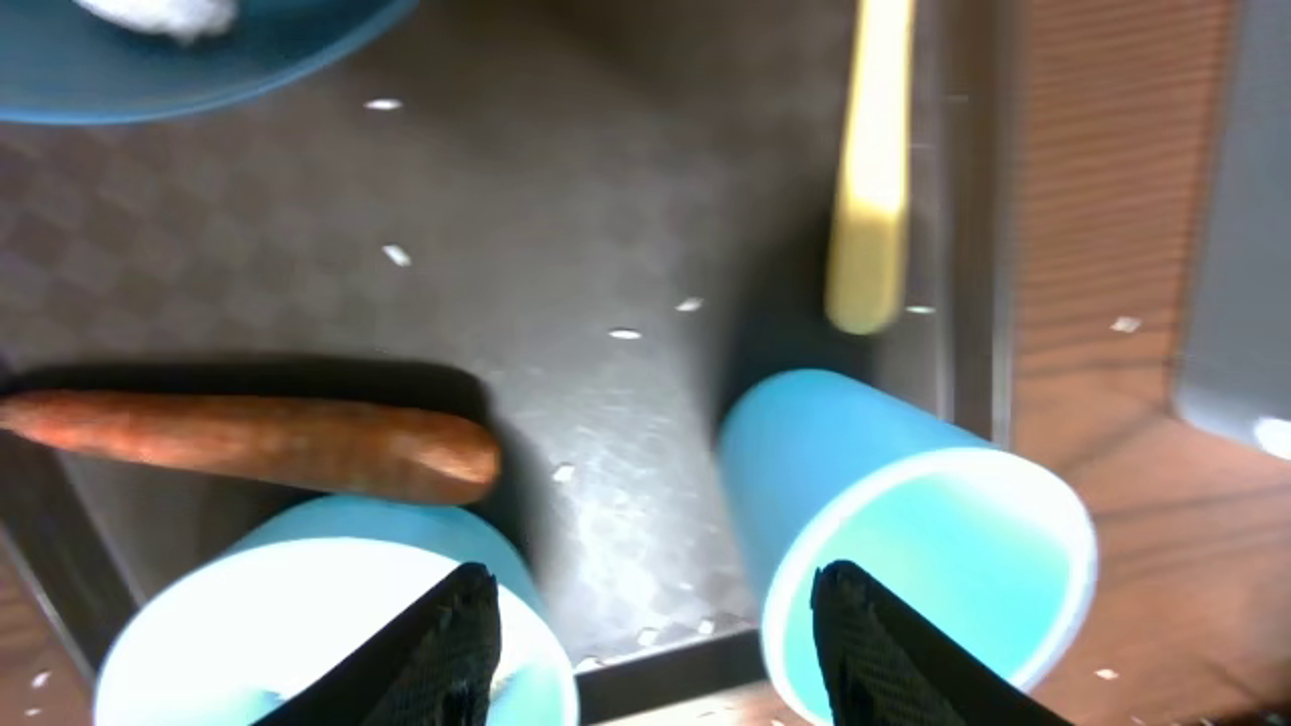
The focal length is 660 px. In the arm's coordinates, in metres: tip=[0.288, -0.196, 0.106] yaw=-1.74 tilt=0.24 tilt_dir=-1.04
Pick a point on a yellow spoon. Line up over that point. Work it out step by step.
Yellow spoon: at (872, 204)
Going straight down, the gripper lands at: (581, 364)
Gap right in the picture ≈ 0.086 m
Gap up in the picture ≈ 0.048 m
Picture right, in the arm's axes = (cos(yaw), sin(yaw)) = (cos(-1.74), sin(-1.74)) = (-0.168, -0.986)
Picture up, in the arm's axes = (-sin(yaw), cos(yaw)) = (0.986, -0.168)
Move = gap right × picture right + gap up × picture up = 0.086 × (-0.168, -0.986) + 0.048 × (0.986, -0.168) = (0.033, -0.093) m
New position = tip + move = (0.288, -0.196) + (0.033, -0.093) = (0.321, -0.289) m
Distance to move = √(0.033² + (-0.093)²) = 0.099 m
Lined up already (within 0.02 m)? 0.099 ≥ 0.02, so no
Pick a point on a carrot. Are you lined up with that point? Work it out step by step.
Carrot: at (410, 454)
Going straight down, the gripper lands at: (581, 364)
Gap right in the picture ≈ -0.049 m
Gap up in the picture ≈ -0.015 m
Picture right, in the arm's axes = (cos(yaw), sin(yaw)) = (cos(-1.74), sin(-1.74)) = (-0.168, -0.986)
Picture up, in the arm's axes = (-sin(yaw), cos(yaw)) = (0.986, -0.168)
Move = gap right × picture right + gap up × picture up = -0.049 × (-0.168, -0.986) + (-0.015) × (0.986, -0.168) = (-0.007, 0.051) m
New position = tip + move = (0.288, -0.196) + (-0.007, 0.051) = (0.281, -0.145) m
Distance to move = √((-0.007)² + 0.051²) = 0.051 m
Lined up (within 0.02 m)? 0.051 ≥ 0.02, so no
